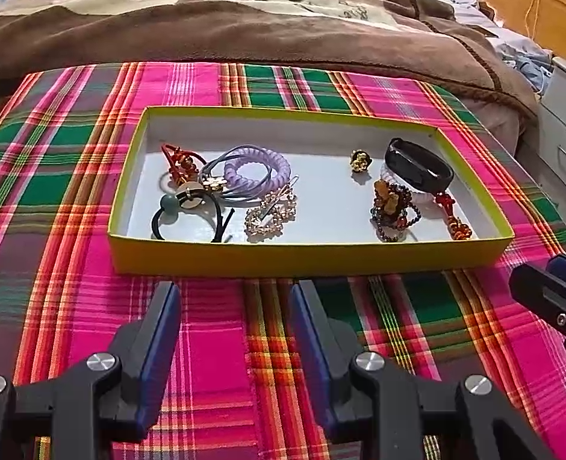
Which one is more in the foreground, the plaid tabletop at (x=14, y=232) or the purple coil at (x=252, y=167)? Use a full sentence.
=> Of the plaid tabletop at (x=14, y=232) and the purple coil at (x=252, y=167), the one in front from the camera's view is the plaid tabletop.
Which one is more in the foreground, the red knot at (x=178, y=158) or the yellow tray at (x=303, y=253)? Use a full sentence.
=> Of the red knot at (x=178, y=158) and the yellow tray at (x=303, y=253), the one in front from the camera's view is the yellow tray.
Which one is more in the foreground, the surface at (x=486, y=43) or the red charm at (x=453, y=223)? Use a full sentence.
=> Of the surface at (x=486, y=43) and the red charm at (x=453, y=223), the one in front from the camera's view is the red charm at (x=453, y=223).
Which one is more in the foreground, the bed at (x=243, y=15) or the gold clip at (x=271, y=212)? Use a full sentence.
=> Of the bed at (x=243, y=15) and the gold clip at (x=271, y=212), the one in front from the camera's view is the gold clip.
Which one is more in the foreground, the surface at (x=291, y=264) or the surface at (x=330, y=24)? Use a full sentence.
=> Of the surface at (x=291, y=264) and the surface at (x=330, y=24), the one in front from the camera's view is the surface at (x=291, y=264).
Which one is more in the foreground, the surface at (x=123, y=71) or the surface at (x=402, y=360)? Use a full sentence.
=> Of the surface at (x=123, y=71) and the surface at (x=402, y=360), the one in front from the camera's view is the surface at (x=402, y=360).
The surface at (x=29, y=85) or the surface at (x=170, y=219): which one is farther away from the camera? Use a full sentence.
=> Out of the surface at (x=29, y=85) and the surface at (x=170, y=219), the one further from the camera is the surface at (x=29, y=85).
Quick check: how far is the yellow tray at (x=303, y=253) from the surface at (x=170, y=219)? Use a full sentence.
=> As the crow flies, the yellow tray at (x=303, y=253) to the surface at (x=170, y=219) is 9.6 centimeters.
